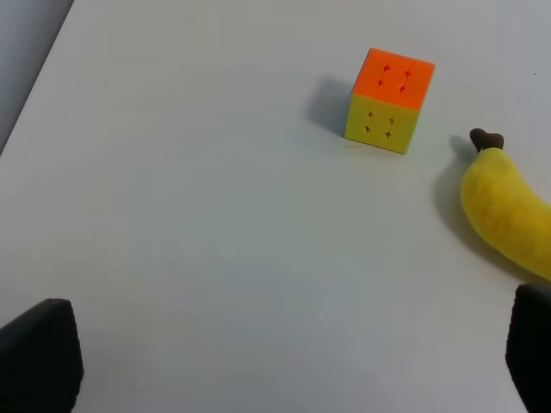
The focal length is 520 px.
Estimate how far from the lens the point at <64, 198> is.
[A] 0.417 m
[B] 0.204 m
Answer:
[A]
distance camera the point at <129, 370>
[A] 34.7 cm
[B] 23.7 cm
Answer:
[A]
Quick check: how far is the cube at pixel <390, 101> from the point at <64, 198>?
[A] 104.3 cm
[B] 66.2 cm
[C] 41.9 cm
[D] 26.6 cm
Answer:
[D]
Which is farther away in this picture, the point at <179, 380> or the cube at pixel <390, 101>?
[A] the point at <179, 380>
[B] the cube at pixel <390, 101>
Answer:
[B]
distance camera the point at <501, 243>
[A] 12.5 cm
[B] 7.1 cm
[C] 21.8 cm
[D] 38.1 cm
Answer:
[D]
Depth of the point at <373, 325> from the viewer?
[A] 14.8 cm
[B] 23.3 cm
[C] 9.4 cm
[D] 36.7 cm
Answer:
[D]
